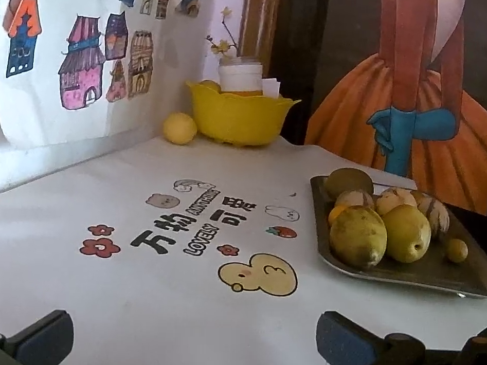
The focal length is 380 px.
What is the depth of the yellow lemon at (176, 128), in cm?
63.7
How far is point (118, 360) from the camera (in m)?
0.188
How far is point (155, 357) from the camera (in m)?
0.194
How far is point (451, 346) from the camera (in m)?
0.222
